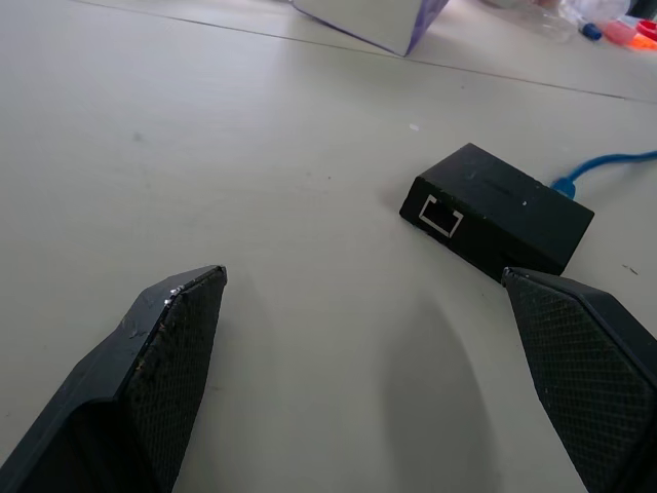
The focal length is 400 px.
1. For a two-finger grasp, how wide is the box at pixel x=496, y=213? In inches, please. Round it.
2 in
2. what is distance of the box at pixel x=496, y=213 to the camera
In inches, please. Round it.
5 in
